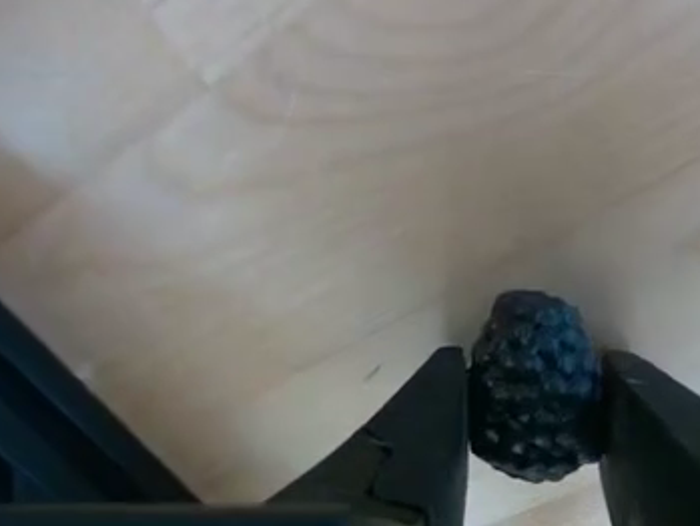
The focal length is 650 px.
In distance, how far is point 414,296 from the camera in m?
0.098

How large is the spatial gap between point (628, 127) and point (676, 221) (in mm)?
16

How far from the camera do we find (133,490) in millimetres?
115

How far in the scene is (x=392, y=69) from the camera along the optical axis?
0.084 metres

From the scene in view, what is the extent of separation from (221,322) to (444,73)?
0.052 m

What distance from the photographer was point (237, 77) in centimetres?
8.9

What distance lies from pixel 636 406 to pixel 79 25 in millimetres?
86

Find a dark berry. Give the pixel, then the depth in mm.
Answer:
(532, 386), 87 mm

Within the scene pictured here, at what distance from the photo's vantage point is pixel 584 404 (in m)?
0.076

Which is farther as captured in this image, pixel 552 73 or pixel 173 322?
pixel 173 322

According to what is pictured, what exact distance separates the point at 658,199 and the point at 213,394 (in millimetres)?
77

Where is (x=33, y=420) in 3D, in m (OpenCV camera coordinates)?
(-0.048, 0.024, 0.107)

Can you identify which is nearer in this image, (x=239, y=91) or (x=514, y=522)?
(x=239, y=91)

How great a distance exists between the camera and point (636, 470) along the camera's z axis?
0.060 meters

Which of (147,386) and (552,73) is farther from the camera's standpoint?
(147,386)

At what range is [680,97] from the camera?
0.078 meters

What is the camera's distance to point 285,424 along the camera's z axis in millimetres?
113

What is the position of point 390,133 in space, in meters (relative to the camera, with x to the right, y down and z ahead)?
(0.006, -0.017, 0.088)
